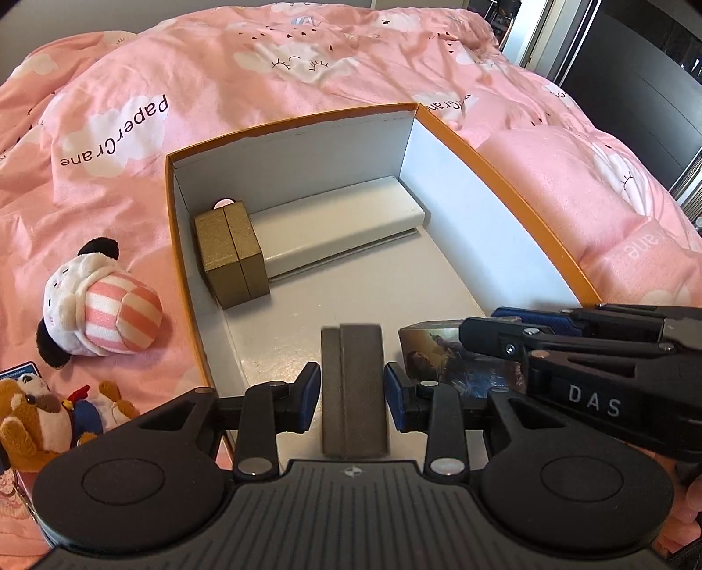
Q1. does point (533, 249) sit further than 500 mm away from the lens
Return a boolean.
A1. false

Q2. Assess if the long white box seen at (338, 228) is at a larger distance from the camera than the pink duvet seen at (307, 57). Return a boolean.
A2. false

Q3. delta depth the big orange-rimmed box seen at (468, 197) vs the striped pink-and-white plush toy seen at (101, 307)? Tell me briefly.
A3. by 86 mm

Q4. How far off is point (96, 365) from whoever took this picture? Answer in a sentence.
A4. Its depth is about 196 mm.

Q5. Looking at this photo, what's the depth of the gold box seen at (231, 257)? Tell me briefly.
A5. 223 mm or so.

